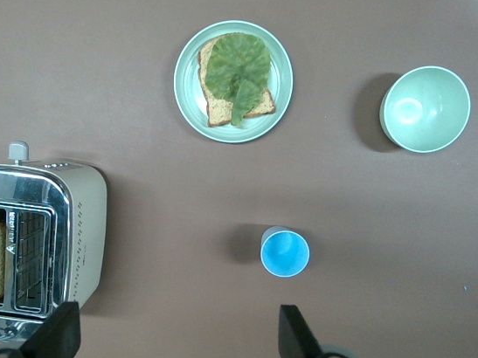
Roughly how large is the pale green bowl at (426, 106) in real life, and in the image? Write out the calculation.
Physical size ≈ 13.2 cm
Opposite edges: (394, 83), (457, 135)
Size in pixels = √((457 − 394)² + (135 − 83)²) = 82 px
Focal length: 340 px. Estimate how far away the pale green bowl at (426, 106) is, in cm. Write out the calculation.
Depth = focal length × physical size ÷ size in pixels = 340 × 13.2 ÷ 82 = 54.7 cm
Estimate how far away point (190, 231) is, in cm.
62.9
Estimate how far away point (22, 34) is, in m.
0.59
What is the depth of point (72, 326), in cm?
14.3
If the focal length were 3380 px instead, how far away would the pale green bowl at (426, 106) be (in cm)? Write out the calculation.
Depth = focal length × physical size ÷ size in pixels = 3380 × 13.2 ÷ 82 = 544.1 cm
